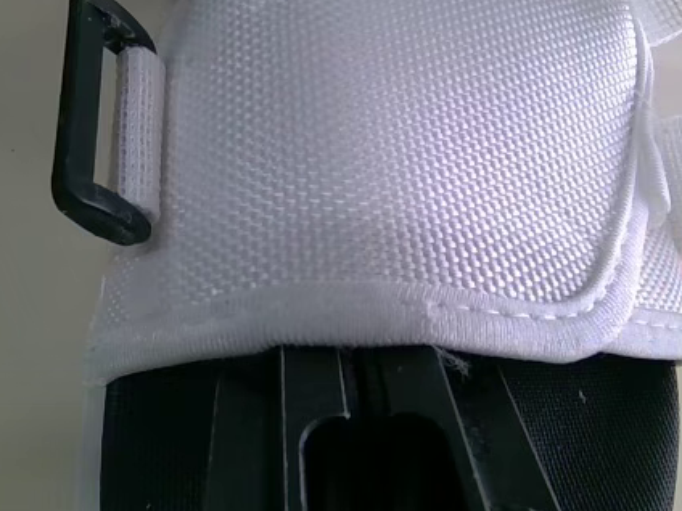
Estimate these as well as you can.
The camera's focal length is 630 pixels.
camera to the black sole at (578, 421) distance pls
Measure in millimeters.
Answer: 90 mm.
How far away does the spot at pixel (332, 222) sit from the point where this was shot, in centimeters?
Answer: 7.2 cm.
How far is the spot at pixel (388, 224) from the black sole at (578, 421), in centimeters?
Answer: 4.2 cm.
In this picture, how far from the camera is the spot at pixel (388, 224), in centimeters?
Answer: 7.2 cm.
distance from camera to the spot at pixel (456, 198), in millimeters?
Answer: 78 mm.
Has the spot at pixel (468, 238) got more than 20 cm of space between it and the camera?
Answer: No.
